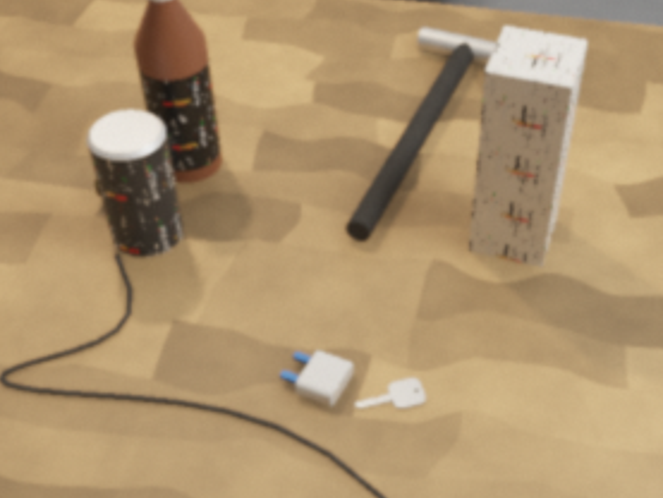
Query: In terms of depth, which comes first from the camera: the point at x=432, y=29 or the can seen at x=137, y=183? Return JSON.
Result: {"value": "can seen at x=137, y=183"}
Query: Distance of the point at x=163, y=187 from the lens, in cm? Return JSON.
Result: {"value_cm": 90.0}
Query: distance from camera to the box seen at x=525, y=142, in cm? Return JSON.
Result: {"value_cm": 83.3}
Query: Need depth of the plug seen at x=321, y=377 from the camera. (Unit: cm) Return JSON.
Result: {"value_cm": 81.7}
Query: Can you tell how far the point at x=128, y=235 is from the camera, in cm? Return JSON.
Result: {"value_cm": 92.2}
